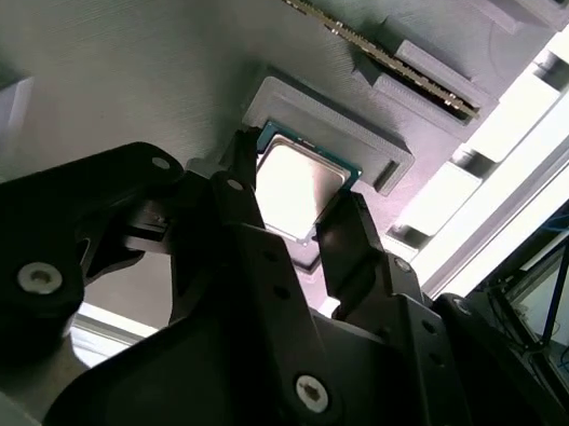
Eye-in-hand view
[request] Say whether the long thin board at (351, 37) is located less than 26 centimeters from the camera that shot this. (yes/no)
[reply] yes
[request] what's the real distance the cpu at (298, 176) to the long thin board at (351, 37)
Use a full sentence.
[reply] As the crow flies, the cpu at (298, 176) to the long thin board at (351, 37) is 4.9 centimeters.
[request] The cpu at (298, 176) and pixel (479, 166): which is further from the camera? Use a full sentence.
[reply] Between the cpu at (298, 176) and pixel (479, 166), the more distant from the lens is pixel (479, 166).
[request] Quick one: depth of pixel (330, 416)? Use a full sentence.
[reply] The distance between the lens and pixel (330, 416) is 6.2 centimeters.
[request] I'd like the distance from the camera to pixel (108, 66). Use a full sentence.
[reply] The distance between the camera and pixel (108, 66) comes out to 13.7 centimeters.
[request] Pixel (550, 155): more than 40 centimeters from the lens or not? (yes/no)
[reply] no
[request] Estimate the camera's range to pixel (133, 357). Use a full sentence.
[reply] In this image, the depth of pixel (133, 357) is roughly 6.4 centimeters.
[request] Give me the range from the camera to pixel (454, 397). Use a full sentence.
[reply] The camera depth at pixel (454, 397) is 7.8 centimeters.
